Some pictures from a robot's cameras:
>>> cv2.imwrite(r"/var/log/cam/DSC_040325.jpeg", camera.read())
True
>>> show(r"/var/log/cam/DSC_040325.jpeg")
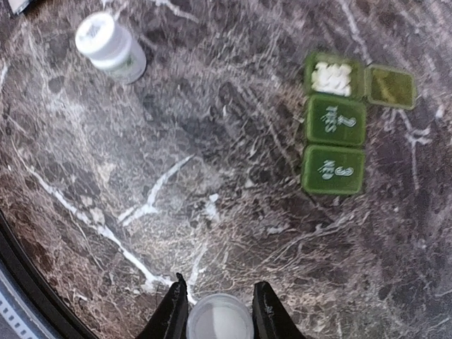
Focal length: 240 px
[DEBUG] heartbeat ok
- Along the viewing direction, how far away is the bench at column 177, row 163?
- Looks like 0.158 m.
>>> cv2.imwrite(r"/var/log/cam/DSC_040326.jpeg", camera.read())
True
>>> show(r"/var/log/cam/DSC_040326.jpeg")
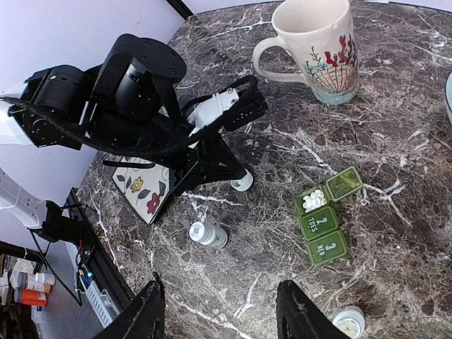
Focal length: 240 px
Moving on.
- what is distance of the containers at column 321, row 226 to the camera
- Depth: 0.240 m.
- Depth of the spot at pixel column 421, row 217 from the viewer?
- Roughly 0.197 m from the viewpoint.
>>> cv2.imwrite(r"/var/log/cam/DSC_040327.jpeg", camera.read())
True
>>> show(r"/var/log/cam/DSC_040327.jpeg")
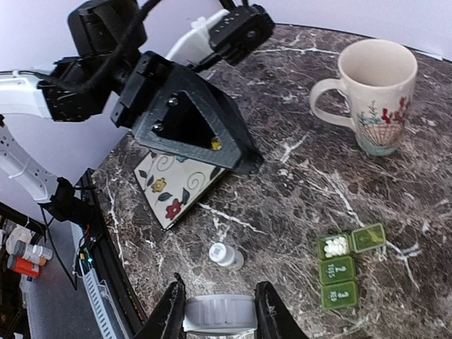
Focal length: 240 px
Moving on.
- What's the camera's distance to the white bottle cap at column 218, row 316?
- 0.074 m from the camera.
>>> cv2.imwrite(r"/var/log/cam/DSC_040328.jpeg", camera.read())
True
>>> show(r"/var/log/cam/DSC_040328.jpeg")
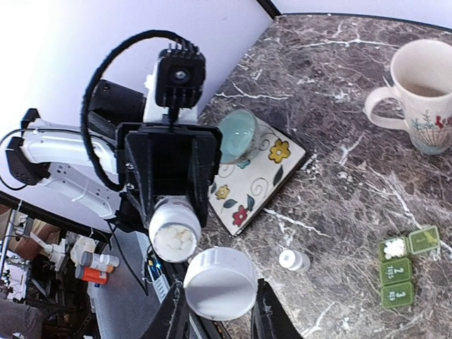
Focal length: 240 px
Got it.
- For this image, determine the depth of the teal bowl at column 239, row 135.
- 0.466 m or so.
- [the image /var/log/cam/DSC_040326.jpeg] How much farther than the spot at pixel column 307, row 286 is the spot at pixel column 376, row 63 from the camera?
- The spot at pixel column 376, row 63 is farther by 0.047 m.
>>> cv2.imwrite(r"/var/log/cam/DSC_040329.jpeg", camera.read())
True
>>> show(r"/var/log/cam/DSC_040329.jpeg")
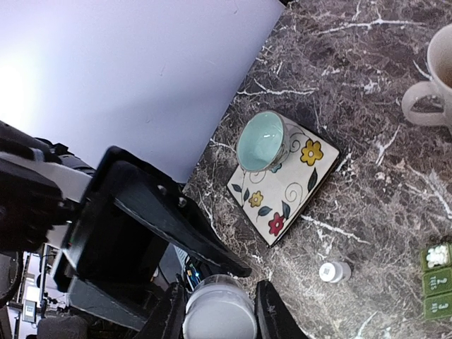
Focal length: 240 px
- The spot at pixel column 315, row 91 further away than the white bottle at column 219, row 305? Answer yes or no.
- Yes.
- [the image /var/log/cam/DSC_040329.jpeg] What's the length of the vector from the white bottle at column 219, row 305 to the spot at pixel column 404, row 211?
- Close to 0.305 m.
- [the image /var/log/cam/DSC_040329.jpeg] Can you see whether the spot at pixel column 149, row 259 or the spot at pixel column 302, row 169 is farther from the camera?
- Probably the spot at pixel column 302, row 169.
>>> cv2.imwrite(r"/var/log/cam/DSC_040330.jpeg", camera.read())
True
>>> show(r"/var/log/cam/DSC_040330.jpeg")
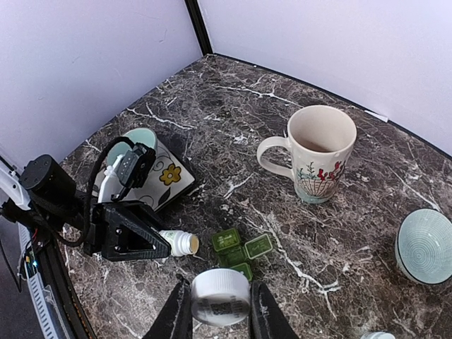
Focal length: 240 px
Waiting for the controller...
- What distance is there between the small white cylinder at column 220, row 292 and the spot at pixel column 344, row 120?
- I get 0.299 m.
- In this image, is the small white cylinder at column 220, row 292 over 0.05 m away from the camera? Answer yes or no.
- Yes.
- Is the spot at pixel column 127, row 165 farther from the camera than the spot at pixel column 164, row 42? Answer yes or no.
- No.
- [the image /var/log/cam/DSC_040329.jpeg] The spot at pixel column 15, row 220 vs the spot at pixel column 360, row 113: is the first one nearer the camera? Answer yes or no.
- Yes.
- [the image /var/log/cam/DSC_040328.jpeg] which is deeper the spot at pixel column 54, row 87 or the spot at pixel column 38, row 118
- It's the spot at pixel column 54, row 87.
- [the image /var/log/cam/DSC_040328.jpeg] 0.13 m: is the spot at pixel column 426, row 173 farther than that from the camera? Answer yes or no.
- Yes.
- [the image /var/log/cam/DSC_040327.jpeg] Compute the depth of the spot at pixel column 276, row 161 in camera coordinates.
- The spot at pixel column 276, row 161 sits about 0.381 m away.
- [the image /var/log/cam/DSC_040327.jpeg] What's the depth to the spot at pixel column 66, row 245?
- Around 0.567 m.
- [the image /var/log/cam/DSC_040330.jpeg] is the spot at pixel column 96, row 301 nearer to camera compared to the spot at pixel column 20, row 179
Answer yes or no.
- No.
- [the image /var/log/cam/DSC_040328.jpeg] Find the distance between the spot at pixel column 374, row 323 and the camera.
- Approximately 0.224 m.
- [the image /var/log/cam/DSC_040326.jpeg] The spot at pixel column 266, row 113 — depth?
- It's 0.372 m away.
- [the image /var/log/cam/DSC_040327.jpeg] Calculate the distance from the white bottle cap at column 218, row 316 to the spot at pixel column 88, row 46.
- 0.244 m
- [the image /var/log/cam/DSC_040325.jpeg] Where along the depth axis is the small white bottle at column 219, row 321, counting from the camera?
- I'd say 0.083 m.
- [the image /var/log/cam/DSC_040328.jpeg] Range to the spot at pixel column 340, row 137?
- Around 0.376 m.
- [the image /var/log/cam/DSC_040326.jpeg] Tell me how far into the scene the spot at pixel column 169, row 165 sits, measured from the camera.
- Depth: 0.271 m.
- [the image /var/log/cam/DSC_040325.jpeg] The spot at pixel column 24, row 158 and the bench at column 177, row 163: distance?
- Just about 0.137 m.
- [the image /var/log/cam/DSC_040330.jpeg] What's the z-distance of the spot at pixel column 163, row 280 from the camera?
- The spot at pixel column 163, row 280 sits about 0.358 m away.
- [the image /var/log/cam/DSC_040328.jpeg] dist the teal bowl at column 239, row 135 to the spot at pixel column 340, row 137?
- Close to 0.190 m.
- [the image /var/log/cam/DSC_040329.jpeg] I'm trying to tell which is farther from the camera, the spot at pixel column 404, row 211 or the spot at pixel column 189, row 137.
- The spot at pixel column 189, row 137 is the more distant one.
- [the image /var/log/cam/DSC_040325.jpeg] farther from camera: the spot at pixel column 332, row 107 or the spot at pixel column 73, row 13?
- That's the spot at pixel column 73, row 13.
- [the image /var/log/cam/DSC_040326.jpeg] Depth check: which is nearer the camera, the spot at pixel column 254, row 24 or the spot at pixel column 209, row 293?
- The spot at pixel column 209, row 293 is closest.
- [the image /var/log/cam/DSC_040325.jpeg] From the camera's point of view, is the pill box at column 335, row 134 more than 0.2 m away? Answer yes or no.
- No.
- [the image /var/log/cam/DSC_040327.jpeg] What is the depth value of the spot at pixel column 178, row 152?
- 0.163 m or so.
